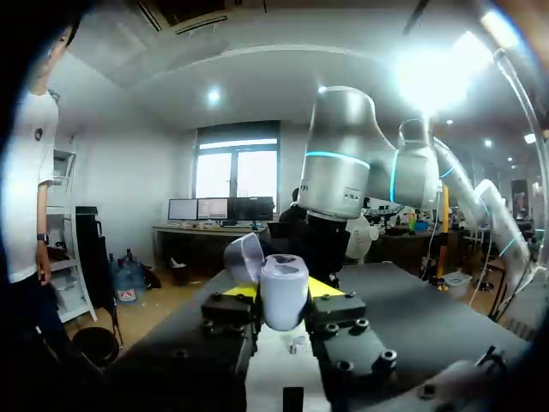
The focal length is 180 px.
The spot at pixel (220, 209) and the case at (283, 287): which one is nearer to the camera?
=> the case at (283, 287)
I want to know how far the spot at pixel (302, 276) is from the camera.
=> 8.7cm
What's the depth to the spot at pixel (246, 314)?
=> 7.0cm
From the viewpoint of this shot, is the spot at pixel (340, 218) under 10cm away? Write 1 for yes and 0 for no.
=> 0
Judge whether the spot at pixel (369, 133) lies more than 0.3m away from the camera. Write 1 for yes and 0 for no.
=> 0
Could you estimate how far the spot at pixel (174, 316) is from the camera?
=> 28.6cm
